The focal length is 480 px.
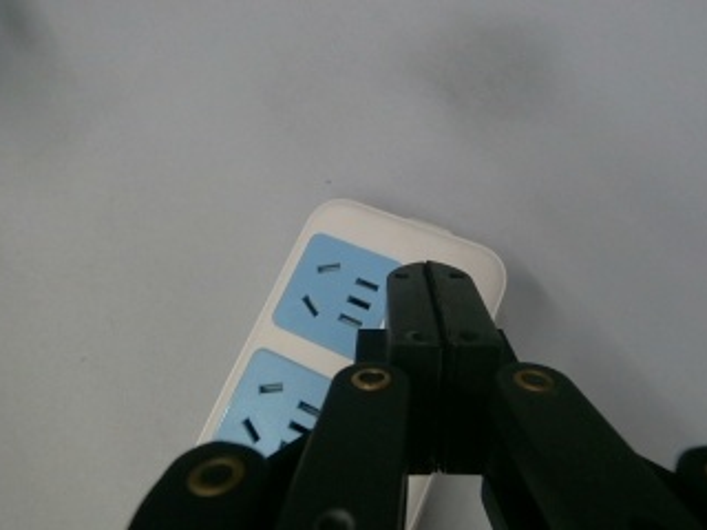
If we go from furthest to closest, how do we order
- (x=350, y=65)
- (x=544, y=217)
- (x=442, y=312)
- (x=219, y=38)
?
1. (x=219, y=38)
2. (x=350, y=65)
3. (x=544, y=217)
4. (x=442, y=312)

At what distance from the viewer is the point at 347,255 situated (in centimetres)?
15.8

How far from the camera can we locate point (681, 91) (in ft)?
0.58

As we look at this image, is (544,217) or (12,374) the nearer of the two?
(544,217)

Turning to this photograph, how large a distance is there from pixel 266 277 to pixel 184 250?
0.135ft

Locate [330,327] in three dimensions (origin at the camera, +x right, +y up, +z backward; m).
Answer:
(-0.007, -0.020, -0.152)

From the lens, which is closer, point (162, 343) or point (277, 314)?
point (277, 314)

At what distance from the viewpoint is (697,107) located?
17.5 centimetres

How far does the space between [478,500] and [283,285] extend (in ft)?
0.31

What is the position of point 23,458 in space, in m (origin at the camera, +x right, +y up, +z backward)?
(-0.132, -0.078, -0.197)

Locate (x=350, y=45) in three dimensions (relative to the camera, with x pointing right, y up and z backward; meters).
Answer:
(-0.001, 0.102, -0.223)

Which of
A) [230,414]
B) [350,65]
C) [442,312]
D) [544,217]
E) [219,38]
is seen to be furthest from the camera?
[219,38]

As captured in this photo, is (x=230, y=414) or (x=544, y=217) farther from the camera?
(x=544, y=217)

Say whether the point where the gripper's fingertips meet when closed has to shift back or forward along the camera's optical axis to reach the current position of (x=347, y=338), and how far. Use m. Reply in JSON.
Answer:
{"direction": "forward", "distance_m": 0.038}

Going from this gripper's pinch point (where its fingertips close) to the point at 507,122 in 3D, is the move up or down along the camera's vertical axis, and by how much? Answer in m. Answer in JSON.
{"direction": "up", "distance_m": 0.064}

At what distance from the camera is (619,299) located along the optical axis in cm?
16.2

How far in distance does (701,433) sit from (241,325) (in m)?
0.16

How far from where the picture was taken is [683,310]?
156 mm

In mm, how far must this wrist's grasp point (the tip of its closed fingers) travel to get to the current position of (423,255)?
43

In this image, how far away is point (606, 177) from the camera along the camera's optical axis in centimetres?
17.5

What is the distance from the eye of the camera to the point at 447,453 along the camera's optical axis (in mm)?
76

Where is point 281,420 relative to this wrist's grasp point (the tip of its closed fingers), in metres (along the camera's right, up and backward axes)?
(-0.036, -0.041, -0.035)

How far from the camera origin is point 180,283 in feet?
0.67

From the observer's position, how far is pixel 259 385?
152 millimetres

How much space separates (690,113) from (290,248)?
0.533ft

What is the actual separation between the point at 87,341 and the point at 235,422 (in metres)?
0.10

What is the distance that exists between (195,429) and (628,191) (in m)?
0.18
